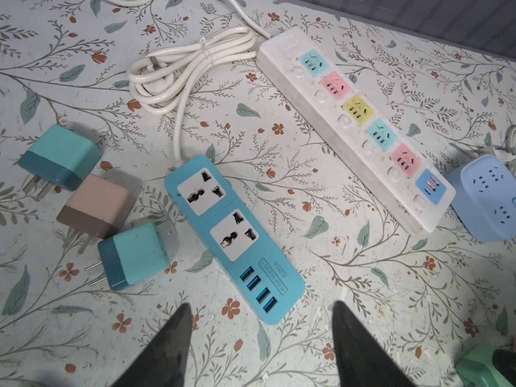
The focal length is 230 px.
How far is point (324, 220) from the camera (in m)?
0.265
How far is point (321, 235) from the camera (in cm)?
25.8
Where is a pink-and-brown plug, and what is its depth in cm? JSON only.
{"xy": [97, 209], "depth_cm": 19.3}
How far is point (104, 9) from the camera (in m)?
0.293
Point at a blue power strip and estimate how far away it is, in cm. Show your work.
Position in the image: (232, 229)
Endpoints: (181, 166), (289, 309)
Span in pixels = √((289 − 181)² + (309 − 166)²) = 179 px
True span ≈ 15.8 cm
Distance from the camera = focal length × true span / span in pixels = 230 × 15.8 / 179 = 20.3 cm
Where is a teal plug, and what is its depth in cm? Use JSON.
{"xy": [59, 160], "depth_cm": 19.8}
